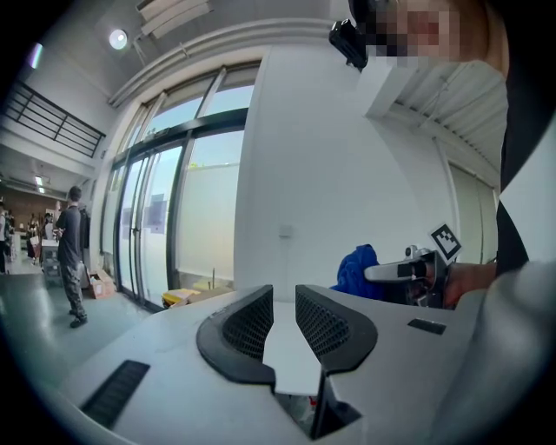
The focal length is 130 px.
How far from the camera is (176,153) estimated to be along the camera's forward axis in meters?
1.43

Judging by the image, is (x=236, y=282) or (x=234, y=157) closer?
(x=236, y=282)

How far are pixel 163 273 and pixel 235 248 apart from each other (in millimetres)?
1280

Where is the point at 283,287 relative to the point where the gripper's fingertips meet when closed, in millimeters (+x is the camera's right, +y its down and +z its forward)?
(11, 418, 773)

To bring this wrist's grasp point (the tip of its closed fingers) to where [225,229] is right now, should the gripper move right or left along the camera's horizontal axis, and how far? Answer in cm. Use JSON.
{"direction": "left", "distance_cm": 57.9}

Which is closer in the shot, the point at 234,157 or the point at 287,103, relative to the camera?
the point at 287,103

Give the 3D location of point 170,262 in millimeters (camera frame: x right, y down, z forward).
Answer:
(-1259, 473, 1205)

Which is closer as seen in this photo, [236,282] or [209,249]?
[236,282]

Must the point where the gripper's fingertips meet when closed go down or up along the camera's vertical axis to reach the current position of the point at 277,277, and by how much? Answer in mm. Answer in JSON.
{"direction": "down", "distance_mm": 348}

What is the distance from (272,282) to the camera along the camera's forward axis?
893 mm

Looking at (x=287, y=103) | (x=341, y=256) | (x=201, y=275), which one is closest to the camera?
(x=341, y=256)

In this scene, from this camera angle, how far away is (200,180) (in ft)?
4.51

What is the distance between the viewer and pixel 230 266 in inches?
49.19

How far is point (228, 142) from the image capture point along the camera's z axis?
1408mm

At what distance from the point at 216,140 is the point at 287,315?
77.23 inches

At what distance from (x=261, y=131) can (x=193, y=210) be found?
111.3 centimetres

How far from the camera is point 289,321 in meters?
0.62

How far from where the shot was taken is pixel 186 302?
2.235 ft

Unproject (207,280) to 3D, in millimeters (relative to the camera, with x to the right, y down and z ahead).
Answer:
(-803, 641, 1251)

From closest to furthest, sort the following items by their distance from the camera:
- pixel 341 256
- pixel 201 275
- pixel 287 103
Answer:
pixel 341 256, pixel 287 103, pixel 201 275

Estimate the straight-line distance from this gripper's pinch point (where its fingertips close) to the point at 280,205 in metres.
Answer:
0.85

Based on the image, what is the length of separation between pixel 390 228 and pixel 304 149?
93.2 centimetres

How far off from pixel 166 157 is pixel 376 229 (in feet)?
8.69

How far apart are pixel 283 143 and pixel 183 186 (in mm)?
1296

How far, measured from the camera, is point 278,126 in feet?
3.30

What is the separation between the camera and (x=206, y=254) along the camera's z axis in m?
1.28

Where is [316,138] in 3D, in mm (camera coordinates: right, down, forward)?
(297, -693, 971)
